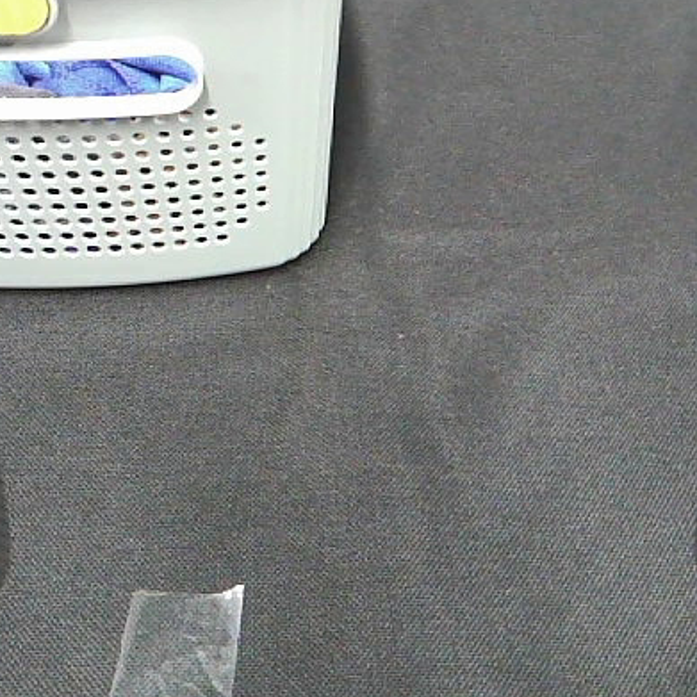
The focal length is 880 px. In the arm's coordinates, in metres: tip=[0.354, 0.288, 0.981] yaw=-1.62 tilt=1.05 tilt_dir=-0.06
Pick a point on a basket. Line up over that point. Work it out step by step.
Basket: pixel (111, 179)
Going straight down, the gripper lands: below the image
Gap right in the image ≈ -0.100 m
Gap up in the image ≈ 0.223 m
Image right, in the arm's axes = (cos(yaw), sin(yaw)) = (cos(-1.62), sin(-1.62)) = (-0.049, -0.999)
Image up, in the arm's axes = (-sin(yaw), cos(yaw)) = (0.999, -0.049)
Move = gap right × image right + gap up × image up = -0.100 × (-0.049, -0.999) + 0.223 × (0.999, -0.049) = (0.228, 0.089) m
Goal = tip + move = (0.354, 0.288) + (0.228, 0.089) = (0.582, 0.377) m
Length of the move = √(0.228² + 0.089²) = 0.245 m
Lined up already (within 0.02 m)? 0.245 ≥ 0.02, so no
